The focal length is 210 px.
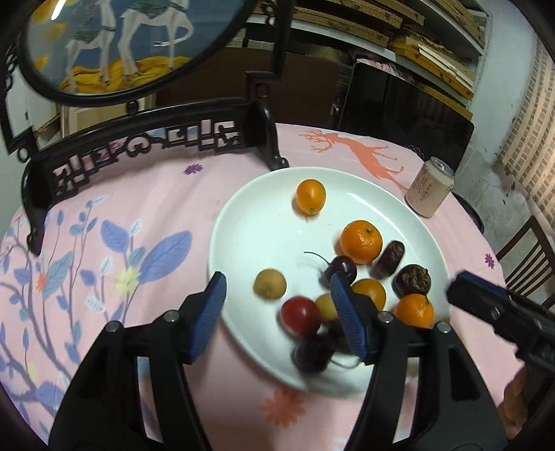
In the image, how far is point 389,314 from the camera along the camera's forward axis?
0.247ft

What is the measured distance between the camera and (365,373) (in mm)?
127

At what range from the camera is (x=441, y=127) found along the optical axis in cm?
87.2

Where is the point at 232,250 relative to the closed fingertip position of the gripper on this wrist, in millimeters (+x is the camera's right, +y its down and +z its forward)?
(-39, -9, 50)

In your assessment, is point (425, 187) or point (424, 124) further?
point (424, 124)

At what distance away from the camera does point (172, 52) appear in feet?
0.538

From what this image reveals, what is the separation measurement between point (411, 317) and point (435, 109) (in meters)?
1.201

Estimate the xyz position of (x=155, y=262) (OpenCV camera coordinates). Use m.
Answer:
(-0.113, 0.039, 0.172)

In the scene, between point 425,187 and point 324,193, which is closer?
point 324,193

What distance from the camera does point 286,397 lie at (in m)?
0.118

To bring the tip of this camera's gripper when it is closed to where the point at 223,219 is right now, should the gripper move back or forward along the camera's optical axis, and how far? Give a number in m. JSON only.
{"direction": "forward", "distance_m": 0.054}

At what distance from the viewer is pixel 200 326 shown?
7.5 cm

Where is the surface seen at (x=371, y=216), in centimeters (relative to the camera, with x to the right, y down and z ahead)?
(12.3, -0.4, 26.0)

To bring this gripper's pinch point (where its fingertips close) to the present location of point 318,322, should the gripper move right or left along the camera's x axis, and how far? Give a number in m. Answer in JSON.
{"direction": "right", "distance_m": 0.030}

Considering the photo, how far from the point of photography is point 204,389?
112 mm

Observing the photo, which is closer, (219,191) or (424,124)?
(219,191)

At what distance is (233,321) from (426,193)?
32.5 centimetres

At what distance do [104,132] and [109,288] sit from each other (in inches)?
7.15

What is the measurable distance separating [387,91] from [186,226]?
102.5 centimetres

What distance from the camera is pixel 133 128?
20.0cm

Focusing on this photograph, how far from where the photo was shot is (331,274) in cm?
17.5

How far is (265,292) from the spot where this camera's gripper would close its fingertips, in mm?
36

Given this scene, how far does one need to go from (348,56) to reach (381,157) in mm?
827

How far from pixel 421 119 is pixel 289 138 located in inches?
37.99

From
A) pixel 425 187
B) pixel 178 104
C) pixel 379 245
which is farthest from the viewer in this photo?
pixel 425 187

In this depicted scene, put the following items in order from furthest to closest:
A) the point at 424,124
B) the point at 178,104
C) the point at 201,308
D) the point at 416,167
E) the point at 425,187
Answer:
1. the point at 424,124
2. the point at 416,167
3. the point at 425,187
4. the point at 178,104
5. the point at 201,308

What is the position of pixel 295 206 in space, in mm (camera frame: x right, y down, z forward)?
(21, -16, 248)
